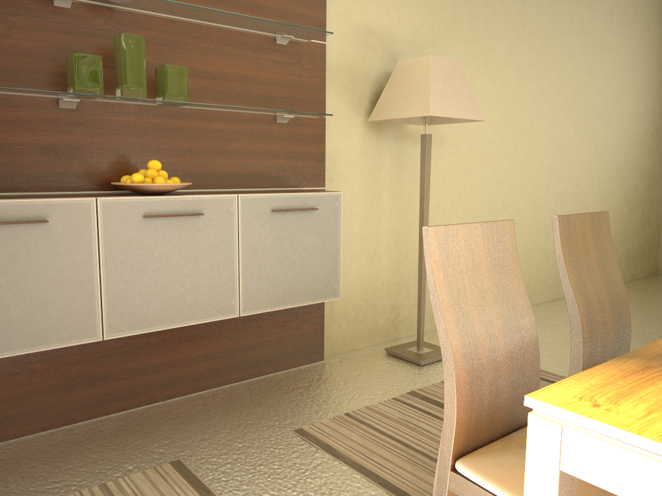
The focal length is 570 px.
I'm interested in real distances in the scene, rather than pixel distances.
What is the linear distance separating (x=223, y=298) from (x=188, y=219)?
0.40 meters

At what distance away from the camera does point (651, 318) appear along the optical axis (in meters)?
4.53

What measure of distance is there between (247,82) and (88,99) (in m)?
0.84

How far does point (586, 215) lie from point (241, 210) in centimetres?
145

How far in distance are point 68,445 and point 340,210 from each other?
164 cm

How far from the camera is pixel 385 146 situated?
143 inches

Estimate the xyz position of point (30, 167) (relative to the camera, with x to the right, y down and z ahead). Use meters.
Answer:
(-1.24, -0.33, 2.35)

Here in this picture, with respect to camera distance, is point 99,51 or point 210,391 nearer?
point 99,51

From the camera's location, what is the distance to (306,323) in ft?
11.0

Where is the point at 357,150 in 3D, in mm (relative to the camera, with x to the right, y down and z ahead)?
(164, -598, 3499)

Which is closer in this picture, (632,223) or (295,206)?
(295,206)

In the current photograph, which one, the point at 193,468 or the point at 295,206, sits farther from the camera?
the point at 295,206

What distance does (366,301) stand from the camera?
12.1ft

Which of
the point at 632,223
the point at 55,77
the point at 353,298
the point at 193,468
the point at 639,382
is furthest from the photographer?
the point at 632,223

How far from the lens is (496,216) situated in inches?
175

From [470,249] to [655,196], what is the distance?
18.8ft

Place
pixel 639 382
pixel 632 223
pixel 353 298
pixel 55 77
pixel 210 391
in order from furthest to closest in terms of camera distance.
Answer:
1. pixel 632 223
2. pixel 353 298
3. pixel 210 391
4. pixel 55 77
5. pixel 639 382

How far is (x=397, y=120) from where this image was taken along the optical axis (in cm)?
358

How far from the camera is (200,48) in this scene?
9.04ft

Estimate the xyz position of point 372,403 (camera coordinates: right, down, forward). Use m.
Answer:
(0.20, 0.77, 2.84)

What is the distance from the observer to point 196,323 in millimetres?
2526

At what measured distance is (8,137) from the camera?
2.29 metres

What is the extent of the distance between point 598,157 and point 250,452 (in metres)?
4.44
